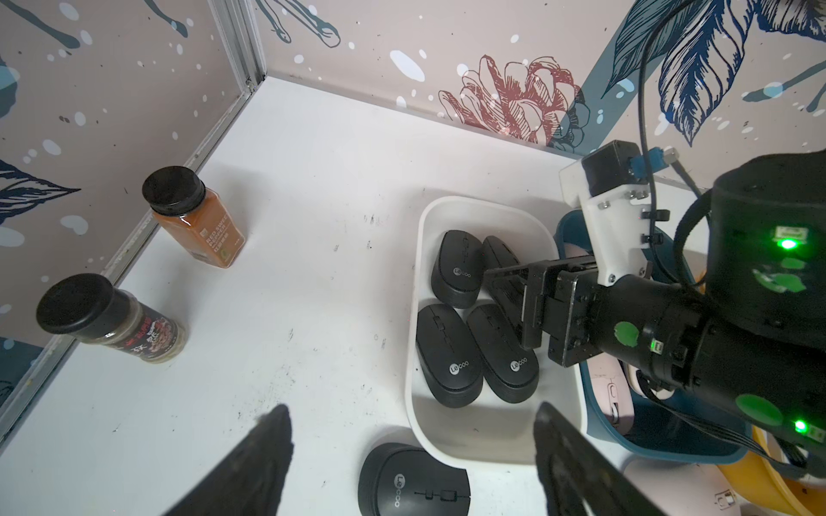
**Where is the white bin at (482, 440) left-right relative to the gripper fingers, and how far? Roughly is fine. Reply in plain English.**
The left-right offset of the white bin at (482, 440) with respect to the end effector is 71 millimeters right.

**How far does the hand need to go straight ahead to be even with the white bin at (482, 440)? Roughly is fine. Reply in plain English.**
To be level with the white bin at (482, 440), the gripper must still advance 114 millimeters.

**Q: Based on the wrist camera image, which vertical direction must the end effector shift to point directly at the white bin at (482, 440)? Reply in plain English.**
In this camera frame, the fingers aim at the white bin at (482, 440) once they move down.

